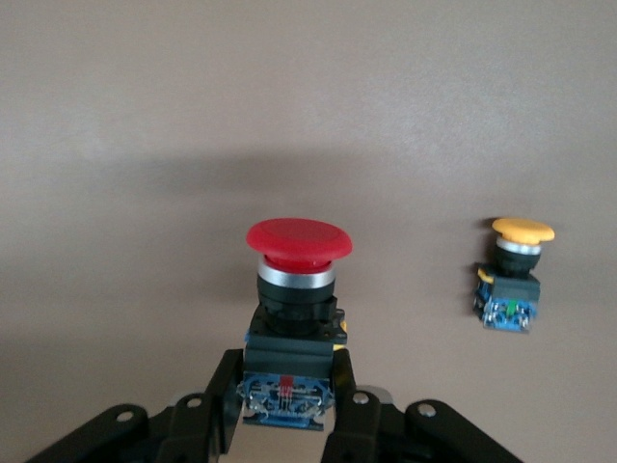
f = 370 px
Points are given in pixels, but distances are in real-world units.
<question>how far apart point 168,416 and point 280,381</question>
<answer>0.04 m.</answer>
<question>How far away does point 168,416 sit from the point where this was shot?</question>
<answer>0.12 m.</answer>
<question>Report the depth value at point 427,379.</question>
<answer>0.31 m.</answer>
<question>Point 427,379 is how far from point 389,45?</question>
<answer>0.26 m.</answer>
